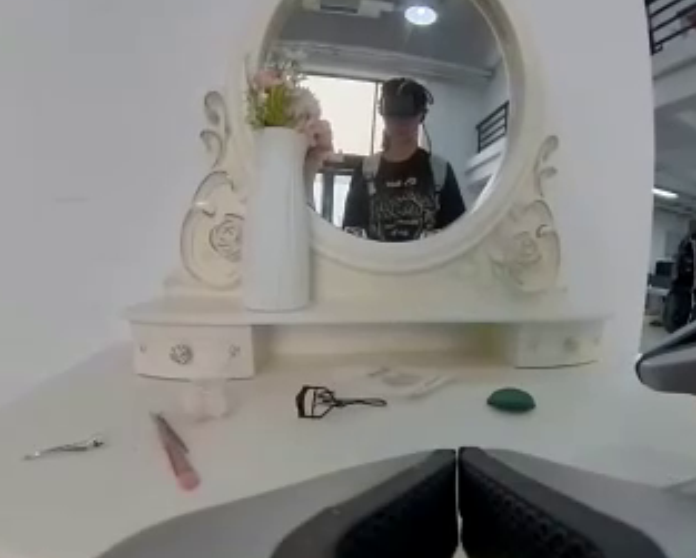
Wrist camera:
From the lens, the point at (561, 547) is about 2 inches away.
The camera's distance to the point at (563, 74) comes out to 21 inches.
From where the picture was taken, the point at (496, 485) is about 3 inches away.
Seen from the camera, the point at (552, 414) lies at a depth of 12 inches.
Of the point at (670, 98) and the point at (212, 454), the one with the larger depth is the point at (670, 98).
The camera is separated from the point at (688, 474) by 6 inches.
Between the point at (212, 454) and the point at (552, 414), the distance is 14 inches.
